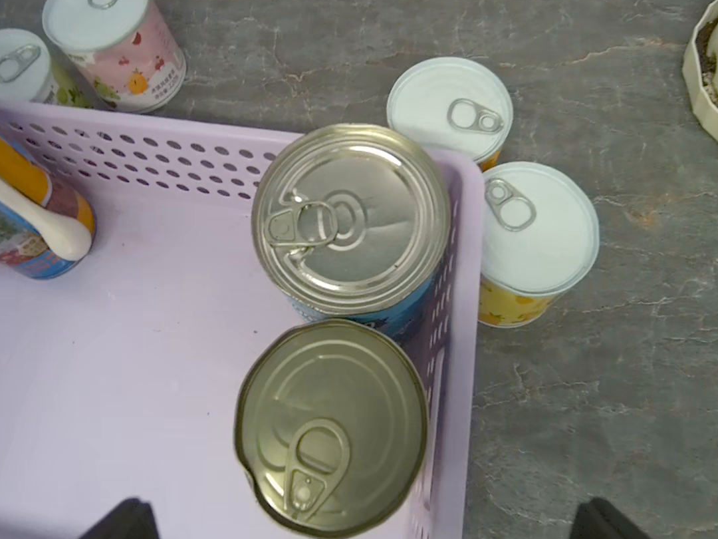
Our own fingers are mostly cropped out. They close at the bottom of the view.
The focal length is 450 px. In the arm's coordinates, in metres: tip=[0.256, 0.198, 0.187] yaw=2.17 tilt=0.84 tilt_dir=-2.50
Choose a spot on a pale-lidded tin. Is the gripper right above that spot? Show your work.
Pale-lidded tin: pixel (331, 407)
Where the gripper would land: (369, 504)
Offset right in the picture ≈ -0.015 m
Offset up in the picture ≈ 0.031 m
Picture right, in the arm's axes = (cos(yaw), sin(yaw)) = (cos(2.17), sin(2.17)) = (-0.564, 0.826)
Picture up, in the arm's axes = (-sin(yaw), cos(yaw)) = (-0.826, -0.564)
Move = offset right × picture right + offset up × picture up = -0.015 × (-0.564, 0.826) + 0.031 × (-0.826, -0.564) = (-0.017, -0.030) m
Target = tip + move = (0.256, 0.198) + (-0.017, -0.030) = (0.239, 0.168) m
Distance to move = √((-0.017)² + (-0.030)²) = 0.034 m
Lined up (within 0.02 m)? 0.034 ≥ 0.02, so no
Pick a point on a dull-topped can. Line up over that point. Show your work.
Dull-topped can: pixel (349, 221)
Where the gripper would land: (369, 504)
Offset right in the picture ≈ -0.009 m
Offset up in the picture ≈ 0.102 m
Picture right, in the arm's axes = (cos(yaw), sin(yaw)) = (cos(2.17), sin(2.17)) = (-0.564, 0.826)
Picture up, in the arm's axes = (-sin(yaw), cos(yaw)) = (-0.826, -0.564)
Move = offset right × picture right + offset up × picture up = -0.009 × (-0.564, 0.826) + 0.102 × (-0.826, -0.564) = (-0.079, -0.065) m
Target = tip + move = (0.256, 0.198) + (-0.079, -0.065) = (0.177, 0.133) m
Distance to move = √((-0.079)² + (-0.065)²) = 0.102 m
Lined up before the move (within 0.02 m)? 0.102 ≥ 0.02, so no
